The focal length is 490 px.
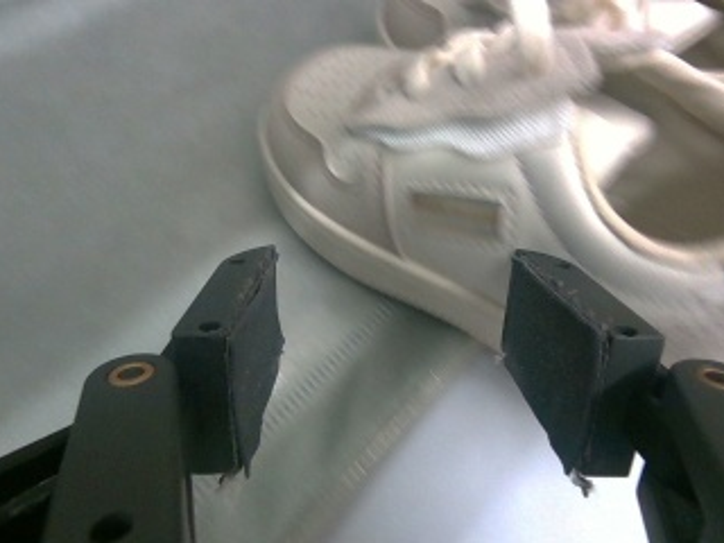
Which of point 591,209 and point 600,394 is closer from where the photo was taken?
point 600,394

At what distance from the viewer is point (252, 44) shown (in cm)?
21.1

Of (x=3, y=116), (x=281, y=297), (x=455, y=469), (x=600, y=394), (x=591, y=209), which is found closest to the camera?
(x=600, y=394)

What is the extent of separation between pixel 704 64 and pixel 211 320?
0.179 meters

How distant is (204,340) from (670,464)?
0.216ft

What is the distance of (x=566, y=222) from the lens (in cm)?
10.2

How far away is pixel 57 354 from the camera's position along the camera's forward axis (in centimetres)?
13.8

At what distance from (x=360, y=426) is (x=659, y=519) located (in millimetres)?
78

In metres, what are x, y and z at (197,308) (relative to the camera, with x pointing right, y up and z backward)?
(-0.027, -0.006, -0.079)

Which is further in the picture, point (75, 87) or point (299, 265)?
point (75, 87)

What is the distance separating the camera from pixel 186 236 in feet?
0.526

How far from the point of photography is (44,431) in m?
0.127

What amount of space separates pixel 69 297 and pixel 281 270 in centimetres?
6.5

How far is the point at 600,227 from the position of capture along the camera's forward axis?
106 millimetres

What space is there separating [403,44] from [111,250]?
0.148 metres

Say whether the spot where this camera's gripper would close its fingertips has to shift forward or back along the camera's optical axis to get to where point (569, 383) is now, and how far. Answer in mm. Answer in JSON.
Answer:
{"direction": "back", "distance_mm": 34}

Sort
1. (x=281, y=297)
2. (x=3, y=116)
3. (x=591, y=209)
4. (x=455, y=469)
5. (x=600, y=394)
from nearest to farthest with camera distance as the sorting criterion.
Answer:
(x=600, y=394)
(x=591, y=209)
(x=455, y=469)
(x=281, y=297)
(x=3, y=116)

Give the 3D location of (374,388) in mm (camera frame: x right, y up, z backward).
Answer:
(3, -33, -138)

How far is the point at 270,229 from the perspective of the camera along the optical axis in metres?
0.164

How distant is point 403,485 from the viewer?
0.129m

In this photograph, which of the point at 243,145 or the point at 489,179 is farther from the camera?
the point at 243,145

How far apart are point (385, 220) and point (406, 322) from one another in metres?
0.033

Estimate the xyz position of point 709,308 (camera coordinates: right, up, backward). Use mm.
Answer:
(77, -8, -111)

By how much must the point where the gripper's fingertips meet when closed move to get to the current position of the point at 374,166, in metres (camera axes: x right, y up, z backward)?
(-0.003, 0.035, -0.016)

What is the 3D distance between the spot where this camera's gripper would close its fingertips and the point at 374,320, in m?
0.037

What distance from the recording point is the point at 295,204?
0.153 metres

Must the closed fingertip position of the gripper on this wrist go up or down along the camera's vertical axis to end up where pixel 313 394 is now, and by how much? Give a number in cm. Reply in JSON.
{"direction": "down", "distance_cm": 2.7}
